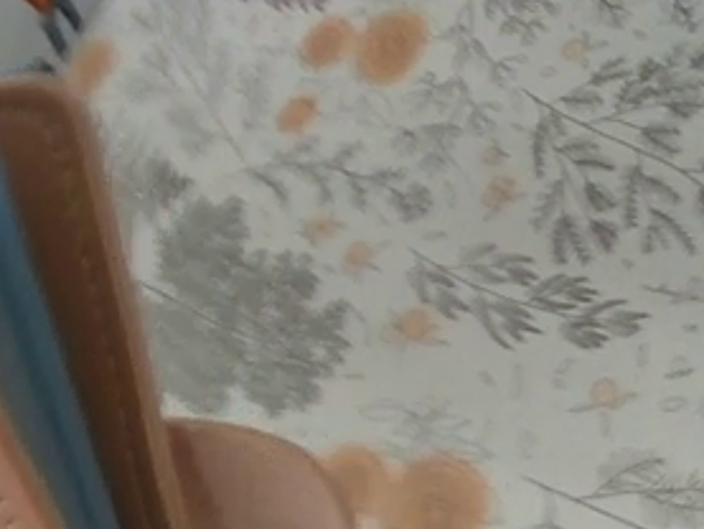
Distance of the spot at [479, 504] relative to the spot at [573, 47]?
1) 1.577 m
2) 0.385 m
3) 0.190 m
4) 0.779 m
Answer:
3)
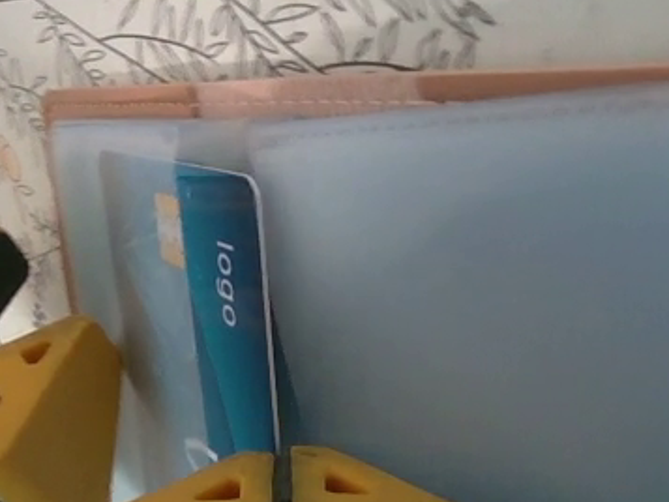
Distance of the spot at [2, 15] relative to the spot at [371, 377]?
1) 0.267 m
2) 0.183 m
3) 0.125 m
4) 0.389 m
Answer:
3)
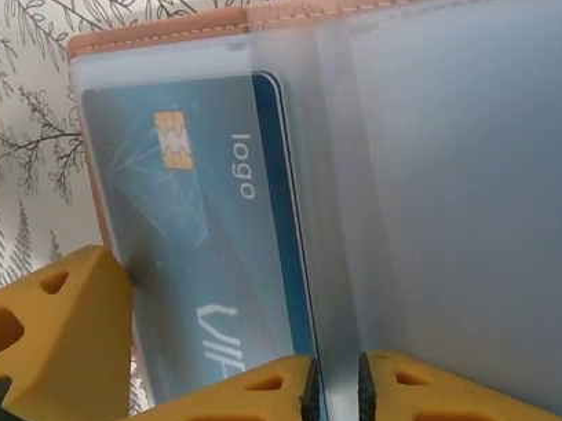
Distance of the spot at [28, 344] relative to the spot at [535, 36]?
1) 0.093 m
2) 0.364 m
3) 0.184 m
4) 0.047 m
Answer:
1)
